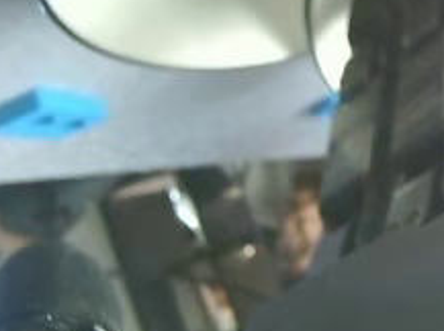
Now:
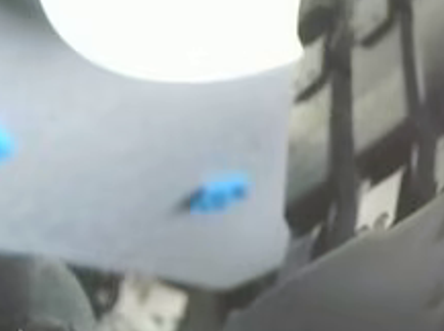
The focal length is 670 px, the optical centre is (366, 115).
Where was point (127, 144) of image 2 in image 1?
[240, 79]
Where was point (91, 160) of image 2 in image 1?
[201, 98]
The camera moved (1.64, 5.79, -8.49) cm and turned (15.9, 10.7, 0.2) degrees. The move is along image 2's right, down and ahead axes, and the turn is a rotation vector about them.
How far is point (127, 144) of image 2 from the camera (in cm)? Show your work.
Same point in image 1: (240, 79)
Lens distortion: small
Without the rotation = (240, 79) rotated by (-15.9, -10.7, -0.2) degrees = (98, 272)
Parallax in y = 272 - 144 = 128 px
Pixels from centre = 272 - 115 = 157 px
Depth = (focal length · move down - pixels from centre · move ahead) / parallax = (670 · 5.79 - 157 · (-8.49)) / 128 = (3879.3 - (-1332.93)) / 128 = 5212.23 / 128 = 40.7 cm
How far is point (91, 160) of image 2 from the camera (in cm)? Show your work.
Same point in image 1: (201, 98)
Lens distortion: small
Without the rotation = (201, 98) rotated by (-15.9, -10.7, -0.2) degrees = (51, 295)
Parallax in y = 295 - 160 = 135 px
Pixels from centre = 295 - 115 = 180 px
Depth = (focal length · move down - pixels from centre · move ahead) / parallax = (670 · 5.79 - 180 · (-8.49)) / 135 = (3879.3 - (-1528.2)) / 135 = 5407.5 / 135 = 40.1 cm
